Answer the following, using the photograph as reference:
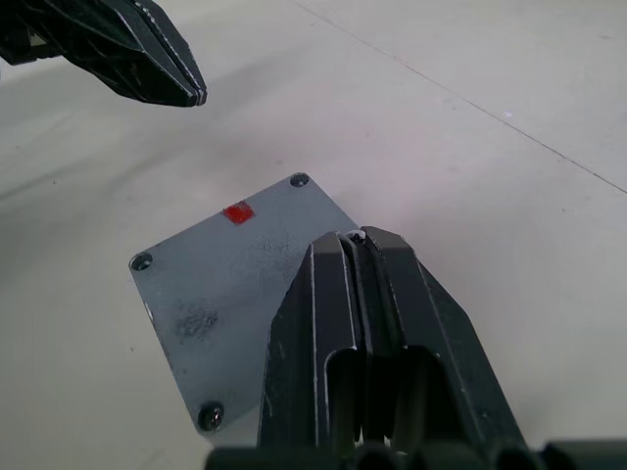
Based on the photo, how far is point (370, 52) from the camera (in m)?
0.33

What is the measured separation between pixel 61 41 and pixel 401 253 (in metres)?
0.13

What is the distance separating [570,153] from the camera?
237mm

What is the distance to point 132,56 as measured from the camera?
0.384 feet

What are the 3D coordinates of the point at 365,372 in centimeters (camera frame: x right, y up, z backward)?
(0.8, -2.2, -6.1)

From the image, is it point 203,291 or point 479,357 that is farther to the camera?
point 203,291

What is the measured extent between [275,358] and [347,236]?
40 mm

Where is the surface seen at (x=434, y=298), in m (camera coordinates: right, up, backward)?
(0.021, -0.012, -0.067)

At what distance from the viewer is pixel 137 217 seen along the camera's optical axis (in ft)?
0.77

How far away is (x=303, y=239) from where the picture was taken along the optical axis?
0.14 meters

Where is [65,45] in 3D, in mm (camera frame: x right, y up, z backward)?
(-82, 62, -123)

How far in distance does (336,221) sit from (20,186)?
0.801 feet

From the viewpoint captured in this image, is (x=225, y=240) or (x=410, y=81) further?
(x=410, y=81)

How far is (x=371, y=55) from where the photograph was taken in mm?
330

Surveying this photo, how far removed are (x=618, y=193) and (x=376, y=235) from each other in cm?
20.9

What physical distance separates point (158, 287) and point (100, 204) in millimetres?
145

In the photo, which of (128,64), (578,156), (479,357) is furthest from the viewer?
(578,156)

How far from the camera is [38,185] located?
261 millimetres

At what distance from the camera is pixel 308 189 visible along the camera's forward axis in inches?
6.30

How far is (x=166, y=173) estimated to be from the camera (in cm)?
26.0

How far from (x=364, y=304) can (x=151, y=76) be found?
10.2cm

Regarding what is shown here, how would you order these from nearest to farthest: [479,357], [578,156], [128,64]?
[479,357]
[128,64]
[578,156]

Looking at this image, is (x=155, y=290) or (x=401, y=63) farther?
(x=401, y=63)
